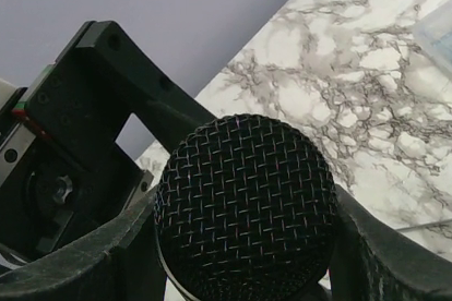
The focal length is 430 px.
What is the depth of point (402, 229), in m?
0.407
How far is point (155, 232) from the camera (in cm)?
11.4
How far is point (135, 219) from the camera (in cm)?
11.1
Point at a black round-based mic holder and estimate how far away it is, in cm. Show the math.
Position in the image: (247, 202)
Edges: (156, 229), (336, 202)
Span in the image = sqrt((336 - 156)^2 + (229 - 202)^2) = 182 px
True span: about 4.9 cm
Distance = focal length * true span / span in the image = 430 * 4.9 / 182 = 11.6 cm
